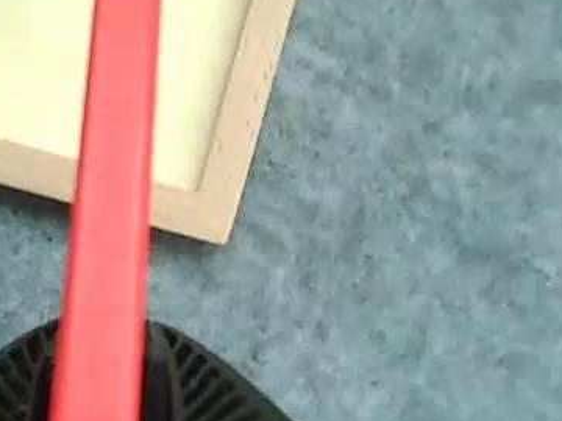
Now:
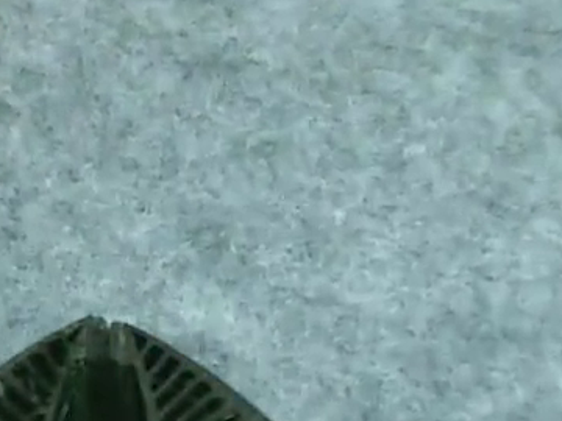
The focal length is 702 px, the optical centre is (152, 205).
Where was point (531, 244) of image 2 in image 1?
out of view
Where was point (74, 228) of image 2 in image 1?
[309, 382]
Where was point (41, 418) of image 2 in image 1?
on the gripper
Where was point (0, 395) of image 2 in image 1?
on the gripper
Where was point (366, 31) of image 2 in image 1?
out of view
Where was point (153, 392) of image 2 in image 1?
on the gripper
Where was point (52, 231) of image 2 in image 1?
[288, 379]
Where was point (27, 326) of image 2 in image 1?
out of view
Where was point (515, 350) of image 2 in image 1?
out of view
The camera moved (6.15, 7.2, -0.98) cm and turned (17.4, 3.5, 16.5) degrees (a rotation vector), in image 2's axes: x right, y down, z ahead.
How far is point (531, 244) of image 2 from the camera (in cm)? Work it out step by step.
Same point in image 1: out of view, so can't triangulate
Estimated depth ≈ 15.7 cm
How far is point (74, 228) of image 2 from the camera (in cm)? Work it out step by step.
Same point in image 1: (309, 382)
Lens distortion: small
With the camera's turn undone = (309, 382) rotated by (-17.4, -3.5, -16.5) degrees = (362, 573)
Disparity in y = 573 - 228 = 345 px
Pixels from centre = 573 - 205 = 368 px
Depth = (focal length × move down - pixels from centre × move ahead) / disparity = (702 × 7.2 - 368 × (-0.98)) / 345 = (5054.4 - (-360.64)) / 345 = 5415.04 / 345 = 15.7 cm
